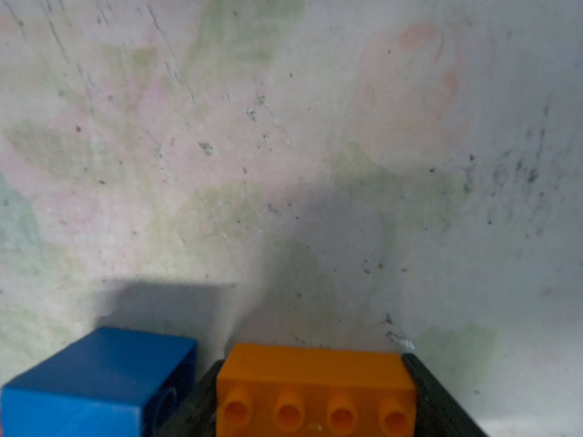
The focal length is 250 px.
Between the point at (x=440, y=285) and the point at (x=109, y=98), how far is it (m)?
Approximately 0.137 metres.
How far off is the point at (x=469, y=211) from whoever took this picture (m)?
The depth is 0.085 metres.
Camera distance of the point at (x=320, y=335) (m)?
Roughly 0.094 metres from the viewpoint.
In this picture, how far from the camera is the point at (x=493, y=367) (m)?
The camera is 0.087 metres from the point at (x=493, y=367).
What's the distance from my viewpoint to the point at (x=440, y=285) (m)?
About 0.088 metres from the camera.
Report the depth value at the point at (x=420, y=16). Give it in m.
Maybe 0.083 metres.
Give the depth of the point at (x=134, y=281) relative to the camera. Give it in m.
0.100 metres.
